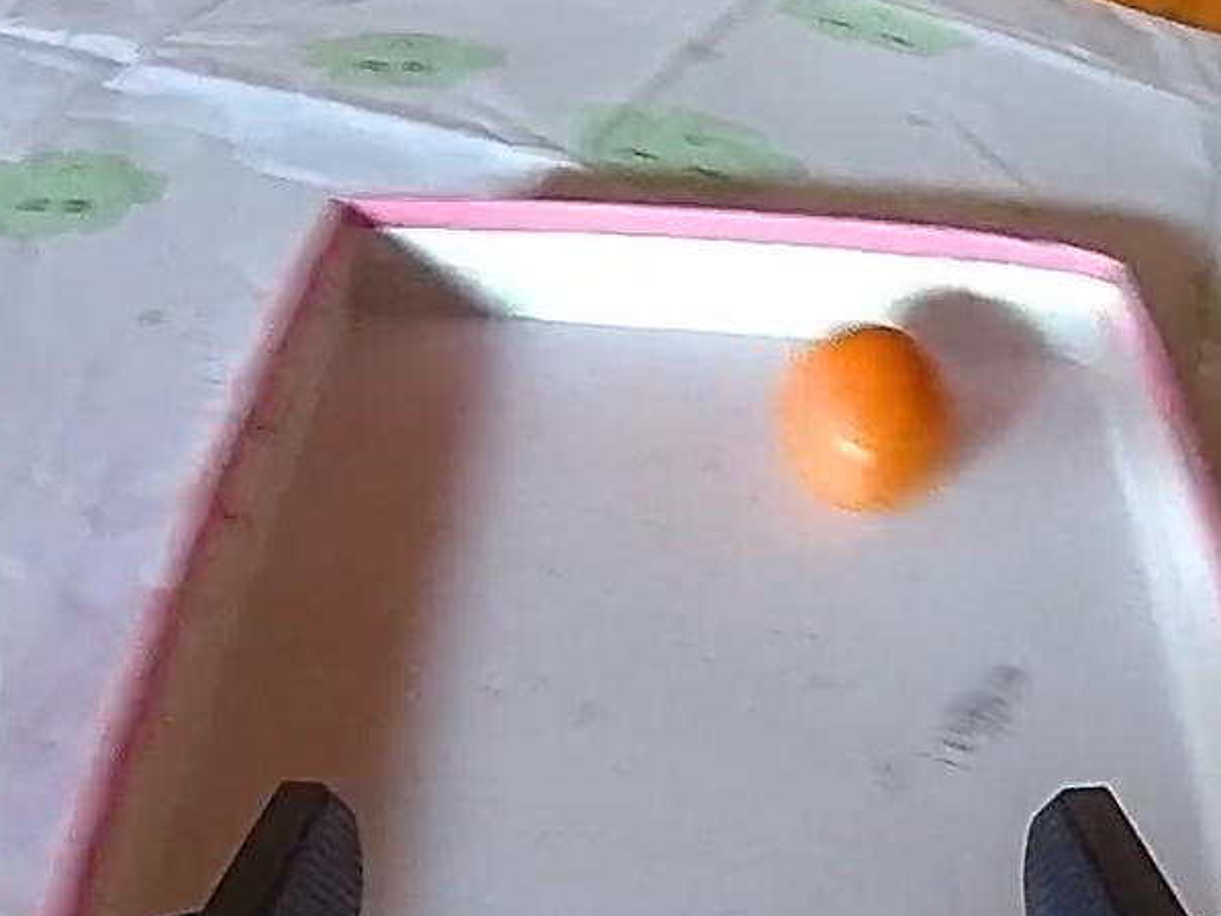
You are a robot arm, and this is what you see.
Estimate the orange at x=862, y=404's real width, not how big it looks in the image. Edge to edge, the orange at x=862, y=404 spans 33 millimeters.
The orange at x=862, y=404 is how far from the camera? The camera sees the orange at x=862, y=404 at a depth of 243 millimeters.
